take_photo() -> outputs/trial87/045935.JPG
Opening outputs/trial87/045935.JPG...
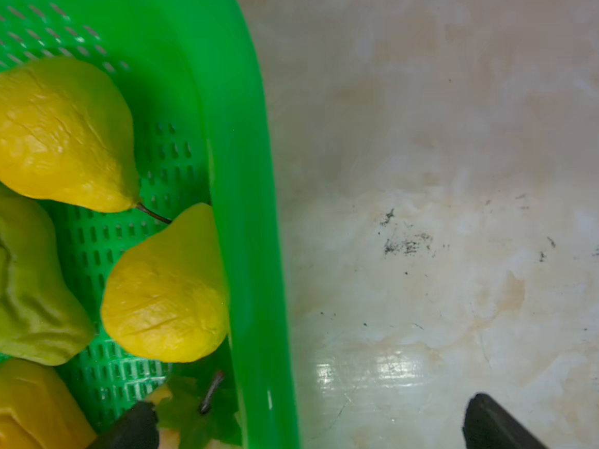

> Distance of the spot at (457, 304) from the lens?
18.6 centimetres
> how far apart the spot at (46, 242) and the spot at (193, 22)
12.5 centimetres
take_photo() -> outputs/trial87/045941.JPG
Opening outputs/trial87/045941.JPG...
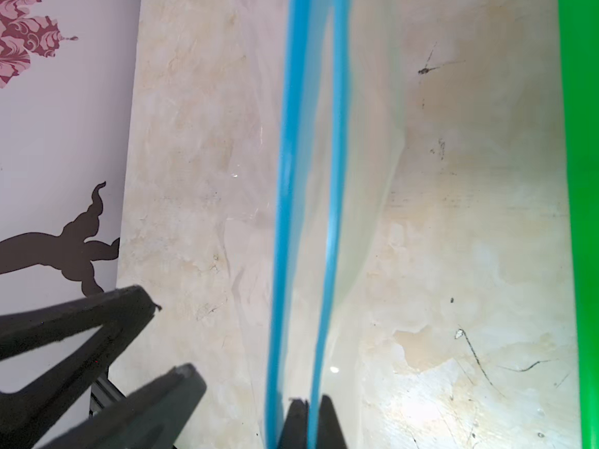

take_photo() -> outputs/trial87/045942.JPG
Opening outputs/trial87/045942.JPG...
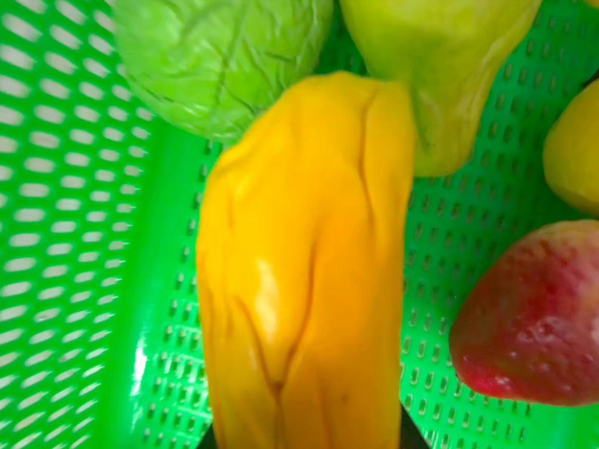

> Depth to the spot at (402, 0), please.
9.2 centimetres
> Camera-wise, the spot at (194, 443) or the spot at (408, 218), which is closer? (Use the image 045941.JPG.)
The spot at (408, 218)
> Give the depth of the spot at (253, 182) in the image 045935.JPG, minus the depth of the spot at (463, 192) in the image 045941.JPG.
-13.9 centimetres
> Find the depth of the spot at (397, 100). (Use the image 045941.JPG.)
26.8 centimetres
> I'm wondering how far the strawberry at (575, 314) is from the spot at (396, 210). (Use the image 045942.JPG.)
8.6 centimetres
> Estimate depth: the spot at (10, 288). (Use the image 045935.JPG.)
14.6 centimetres
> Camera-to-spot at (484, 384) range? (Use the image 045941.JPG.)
22.1 centimetres
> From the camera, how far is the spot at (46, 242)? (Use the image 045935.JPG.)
16.0 centimetres
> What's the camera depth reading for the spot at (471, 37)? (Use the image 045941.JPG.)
23.4 centimetres
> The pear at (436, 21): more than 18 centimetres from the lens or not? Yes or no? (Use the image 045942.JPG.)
No
